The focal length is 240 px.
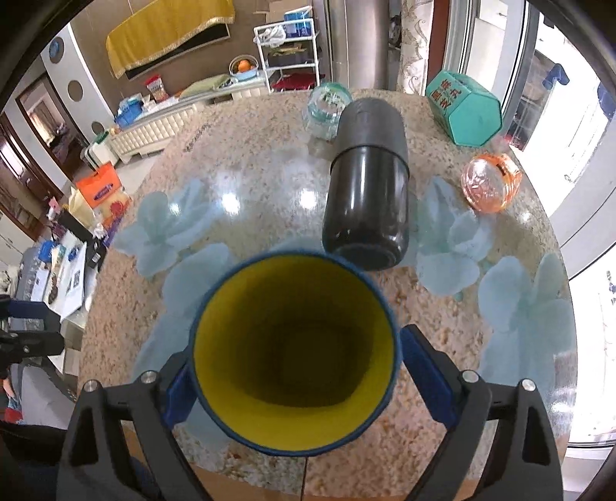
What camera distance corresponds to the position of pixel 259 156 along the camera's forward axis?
0.29 metres

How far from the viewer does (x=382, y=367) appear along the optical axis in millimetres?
78

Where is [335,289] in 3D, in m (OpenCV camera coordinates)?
(0.011, 0.012, 0.104)

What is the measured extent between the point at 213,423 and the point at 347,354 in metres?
0.13

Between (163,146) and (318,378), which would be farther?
(163,146)

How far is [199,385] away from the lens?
0.225 ft

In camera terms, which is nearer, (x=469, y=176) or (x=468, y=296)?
(x=468, y=296)

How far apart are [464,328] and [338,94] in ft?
1.00

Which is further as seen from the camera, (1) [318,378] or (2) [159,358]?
(2) [159,358]

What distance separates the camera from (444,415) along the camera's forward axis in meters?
0.06

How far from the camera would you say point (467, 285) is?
18.5 cm

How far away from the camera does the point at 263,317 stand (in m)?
0.12

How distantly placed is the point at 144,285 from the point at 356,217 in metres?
0.24

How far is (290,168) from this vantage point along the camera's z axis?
272mm

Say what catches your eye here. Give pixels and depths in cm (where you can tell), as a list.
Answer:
- black flask [366,185]: 16.4 cm
- orange jar [489,185]: 18.1 cm
- clear green-labelled jar [327,108]
- teal tin [466,112]: 21.8 cm

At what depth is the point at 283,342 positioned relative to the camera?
161 mm

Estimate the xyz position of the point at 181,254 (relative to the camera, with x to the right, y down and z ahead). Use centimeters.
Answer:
(-14.2, -0.8, 23.4)

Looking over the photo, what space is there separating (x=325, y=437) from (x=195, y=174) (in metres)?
0.34
